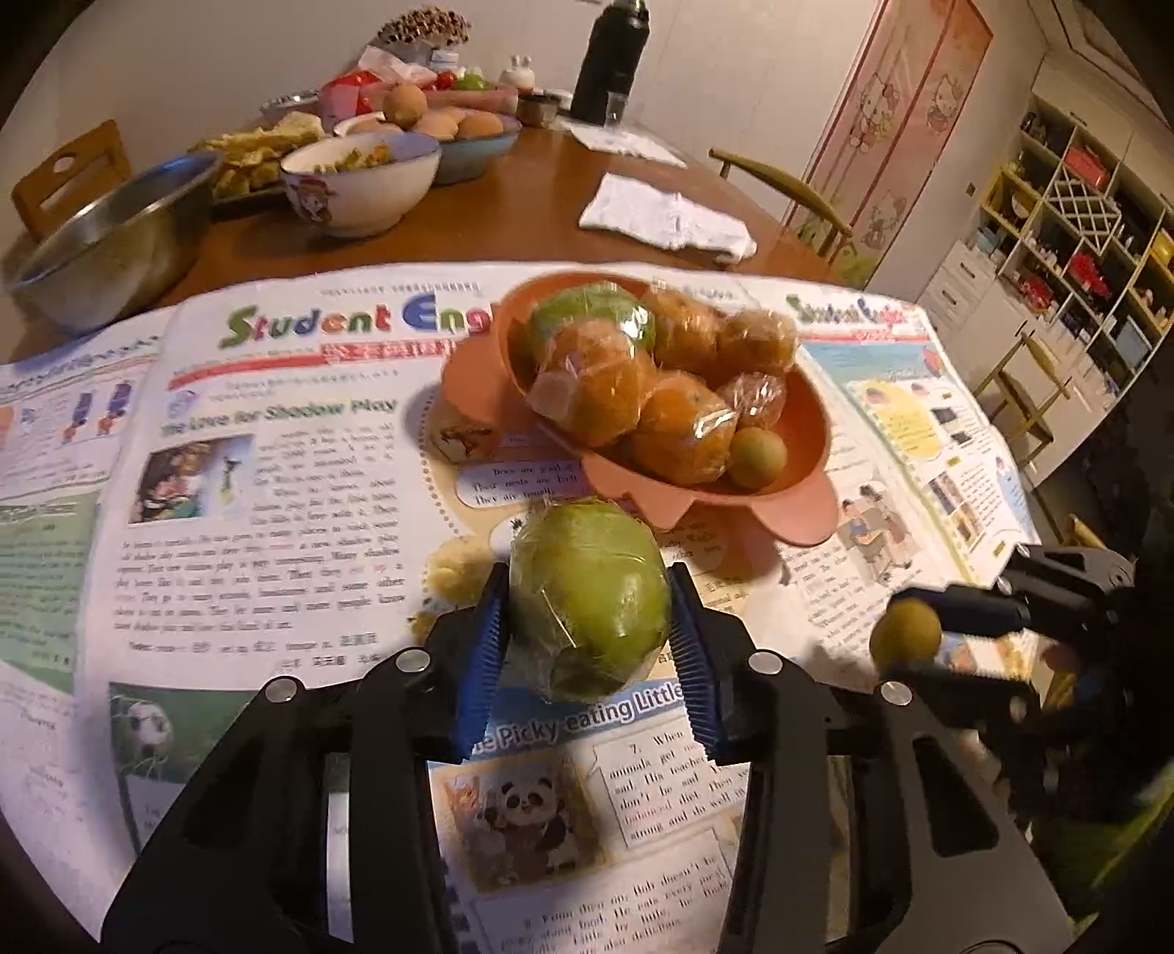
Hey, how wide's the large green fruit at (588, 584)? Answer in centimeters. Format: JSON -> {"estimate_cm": 4}
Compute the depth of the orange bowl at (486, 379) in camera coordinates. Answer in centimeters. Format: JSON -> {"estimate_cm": 16}
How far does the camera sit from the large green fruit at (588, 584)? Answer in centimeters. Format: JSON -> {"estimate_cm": 9}
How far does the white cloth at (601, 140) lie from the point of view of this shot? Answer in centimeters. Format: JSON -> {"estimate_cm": 56}
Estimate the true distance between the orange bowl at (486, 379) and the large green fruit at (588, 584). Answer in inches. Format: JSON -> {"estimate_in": 4}
